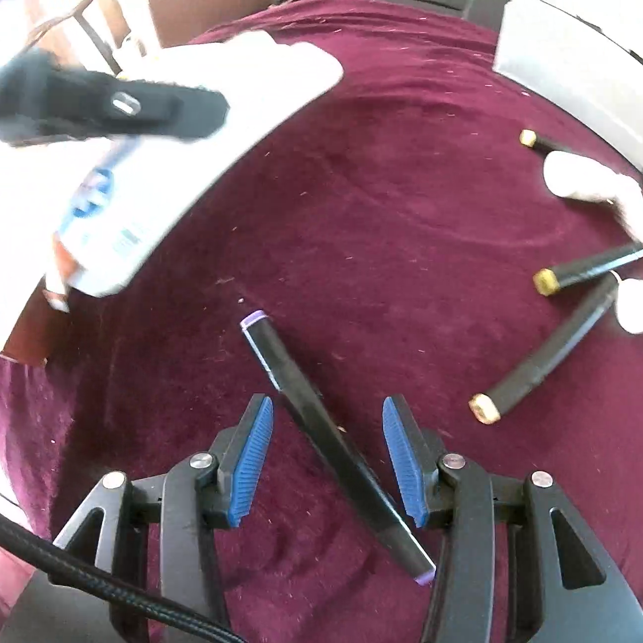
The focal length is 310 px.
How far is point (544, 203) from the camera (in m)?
0.15
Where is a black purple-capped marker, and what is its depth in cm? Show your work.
Location: (332, 438)
Edge pixels: (322, 460), (349, 441)
Apparent span = √((349 - 322)² + (460 - 441)²) = 33 px
Actual span ≈ 1.2 cm
Distance from the camera = focal length · actual span / apparent span = 310 · 1.2 / 33 = 11.3 cm
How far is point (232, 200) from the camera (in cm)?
16.0
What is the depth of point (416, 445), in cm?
8.2
